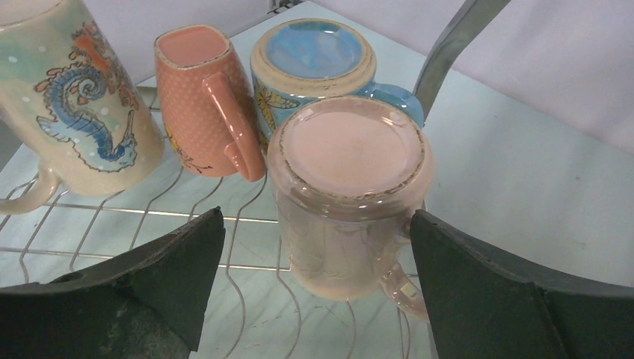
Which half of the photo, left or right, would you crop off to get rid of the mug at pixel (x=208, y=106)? Left
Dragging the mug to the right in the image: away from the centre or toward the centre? Toward the centre
